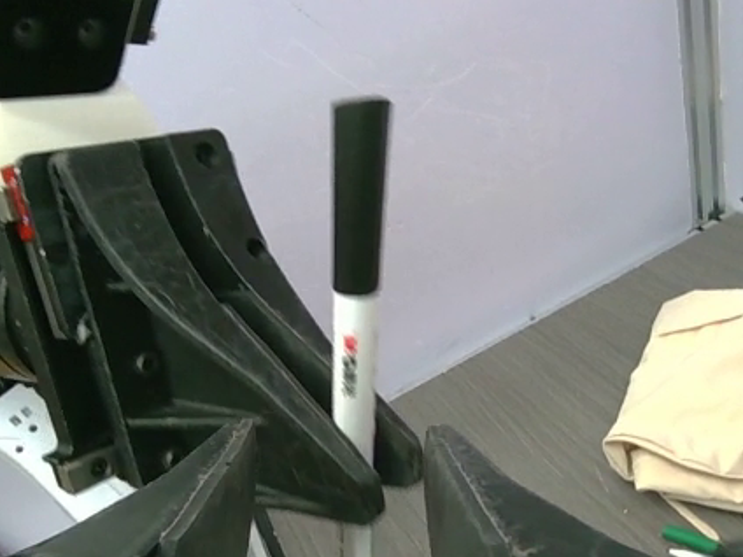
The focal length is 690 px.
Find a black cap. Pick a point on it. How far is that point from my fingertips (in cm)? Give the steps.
Where the fingertips would meet: pixel (338, 437), depth ≈ 14.9 cm
Black cap: pixel (360, 118), depth ≈ 13.6 cm
Ahead = object depth - fingertip depth = 13.6 - 14.9 = -1.3 cm
Right of the fingertips ≈ 0.5 cm
Down from the fingertips ≈ -6.5 cm
Total distance = sqrt(ahead^2 + right^2 + down^2) = sqrt((-1.3)^2 + 0.5^2 + (-6.5)^2) = 6.6 cm
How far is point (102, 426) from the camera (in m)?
0.21
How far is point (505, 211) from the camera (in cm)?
84.4
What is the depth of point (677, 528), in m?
0.56
